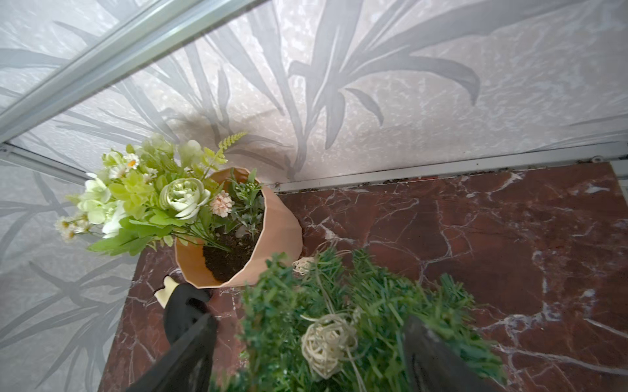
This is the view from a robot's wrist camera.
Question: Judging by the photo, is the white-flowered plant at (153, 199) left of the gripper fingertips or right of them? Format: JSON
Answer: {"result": "left"}

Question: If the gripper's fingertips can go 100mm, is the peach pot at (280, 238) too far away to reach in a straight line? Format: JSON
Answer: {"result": true}

